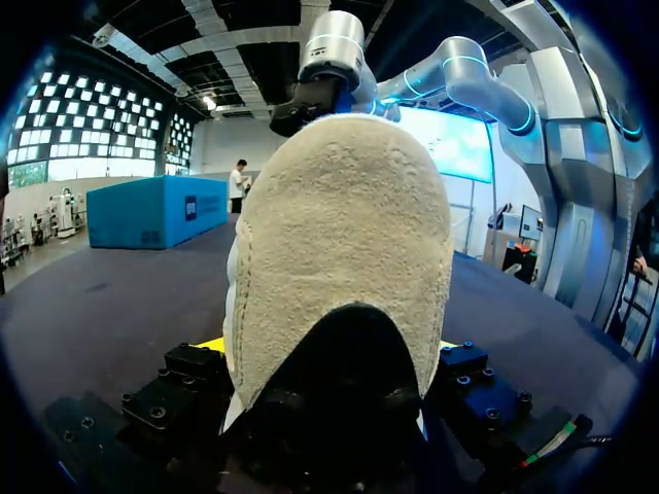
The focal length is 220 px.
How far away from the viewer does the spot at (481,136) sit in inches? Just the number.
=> 57.5
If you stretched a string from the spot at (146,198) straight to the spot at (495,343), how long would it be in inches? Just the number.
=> 21.3
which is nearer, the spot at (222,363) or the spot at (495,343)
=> spot at (222,363)
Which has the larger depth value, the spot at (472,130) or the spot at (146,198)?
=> spot at (472,130)
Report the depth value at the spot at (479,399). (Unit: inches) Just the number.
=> 1.7
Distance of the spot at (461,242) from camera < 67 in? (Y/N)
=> N.
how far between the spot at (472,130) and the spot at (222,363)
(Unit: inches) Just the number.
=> 91.4
